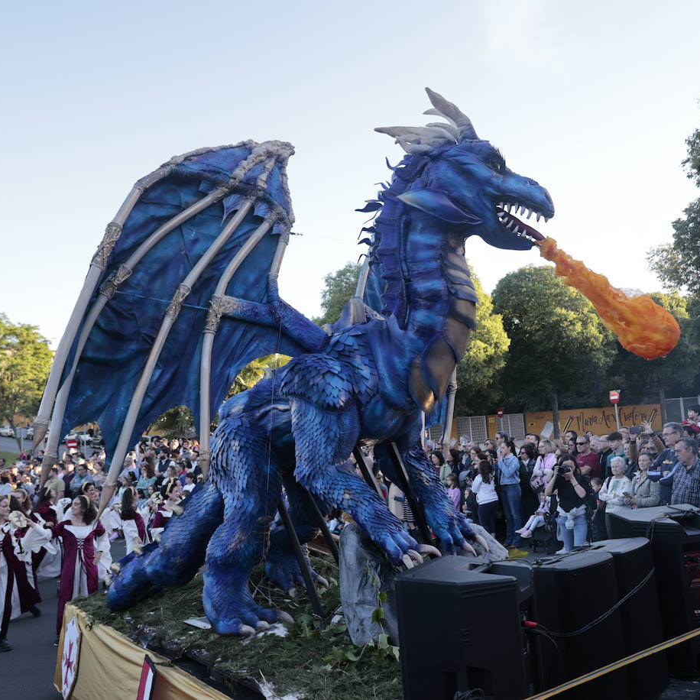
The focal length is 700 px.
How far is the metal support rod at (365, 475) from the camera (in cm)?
441.4
